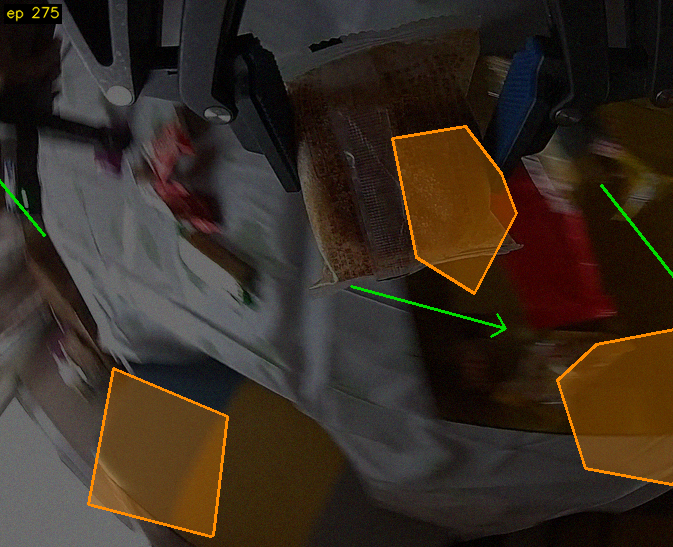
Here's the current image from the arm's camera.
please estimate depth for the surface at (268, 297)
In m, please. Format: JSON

{"answer_m": 0.368}

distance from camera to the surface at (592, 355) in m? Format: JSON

{"answer_m": 0.210}

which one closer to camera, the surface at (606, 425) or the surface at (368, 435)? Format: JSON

{"answer": "surface at (606, 425)"}

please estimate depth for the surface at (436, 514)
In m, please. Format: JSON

{"answer_m": 0.653}

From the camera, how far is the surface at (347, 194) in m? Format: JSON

{"answer_m": 0.101}

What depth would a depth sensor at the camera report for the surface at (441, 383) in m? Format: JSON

{"answer_m": 0.286}

